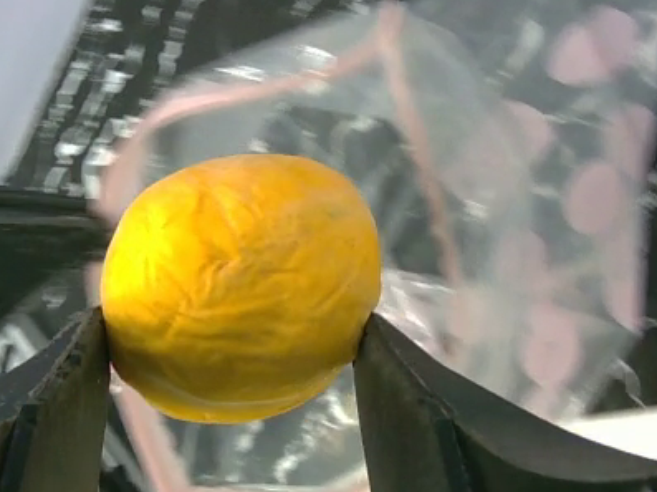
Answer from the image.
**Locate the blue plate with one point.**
This image doesn't seem to have a blue plate in it.

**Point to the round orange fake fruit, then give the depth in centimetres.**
(242, 284), 12.6 cm

